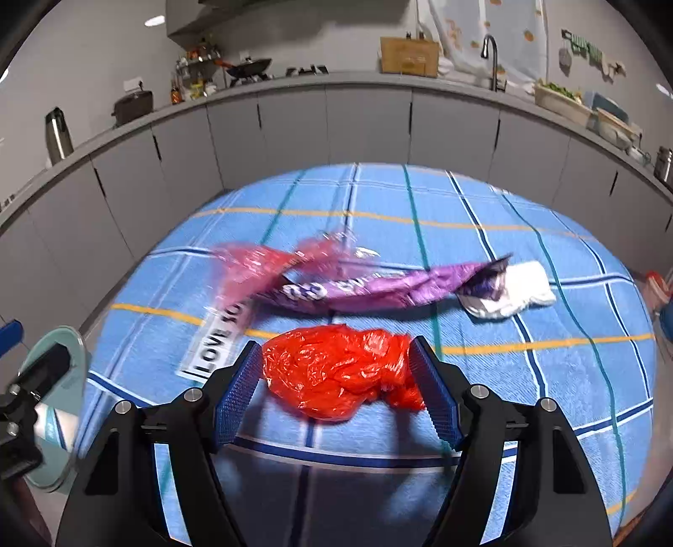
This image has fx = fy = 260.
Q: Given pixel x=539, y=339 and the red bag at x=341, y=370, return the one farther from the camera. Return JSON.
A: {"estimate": "pixel x=539, y=339"}
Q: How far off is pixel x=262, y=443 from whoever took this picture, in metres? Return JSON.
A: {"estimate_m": 0.121}
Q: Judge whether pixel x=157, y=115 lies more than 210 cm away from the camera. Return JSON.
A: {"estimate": false}
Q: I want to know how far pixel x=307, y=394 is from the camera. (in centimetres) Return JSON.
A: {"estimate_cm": 11.4}
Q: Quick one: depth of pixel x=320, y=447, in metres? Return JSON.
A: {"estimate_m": 0.121}
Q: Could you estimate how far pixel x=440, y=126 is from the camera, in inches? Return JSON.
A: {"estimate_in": 39.9}
